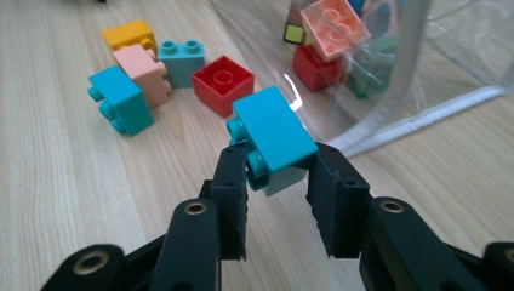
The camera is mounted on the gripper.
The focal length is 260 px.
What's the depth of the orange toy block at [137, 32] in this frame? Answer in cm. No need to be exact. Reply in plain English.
Looks like 19 cm.
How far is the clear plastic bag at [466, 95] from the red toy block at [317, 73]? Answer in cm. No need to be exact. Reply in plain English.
About 13 cm apart.
